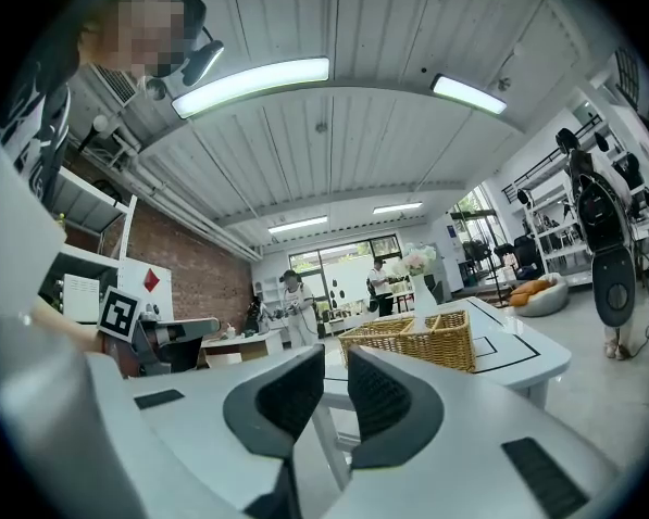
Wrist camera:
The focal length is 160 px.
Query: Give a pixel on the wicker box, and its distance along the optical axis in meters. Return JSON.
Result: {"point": [413, 340], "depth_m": 0.28}
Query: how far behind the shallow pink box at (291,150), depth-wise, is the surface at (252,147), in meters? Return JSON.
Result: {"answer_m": null}
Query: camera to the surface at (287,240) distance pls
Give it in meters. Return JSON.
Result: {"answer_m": 4.90}
